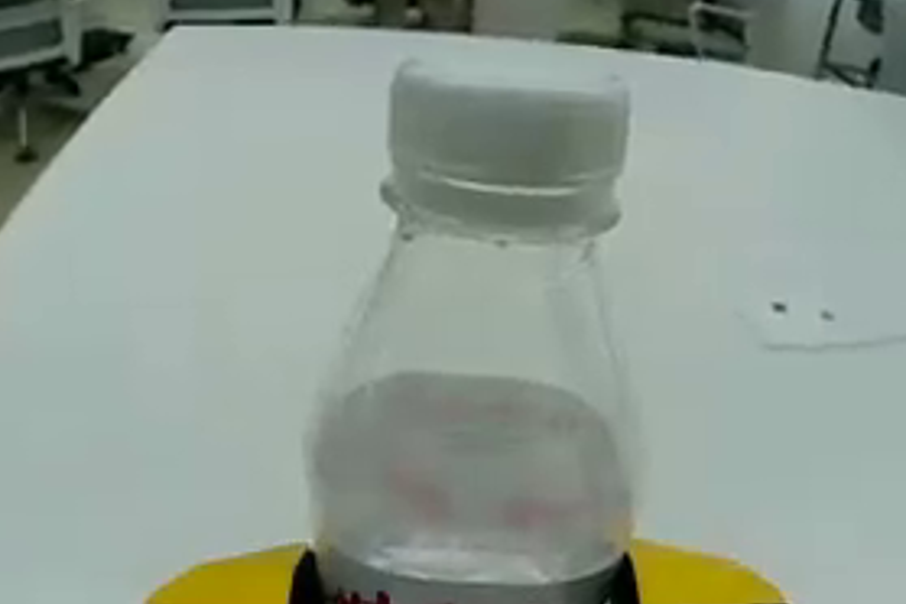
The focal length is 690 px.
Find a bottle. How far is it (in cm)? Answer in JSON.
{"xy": [475, 440], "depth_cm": 8.6}
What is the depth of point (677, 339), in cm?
35.9
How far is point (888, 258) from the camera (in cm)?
46.8
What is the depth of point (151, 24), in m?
3.499
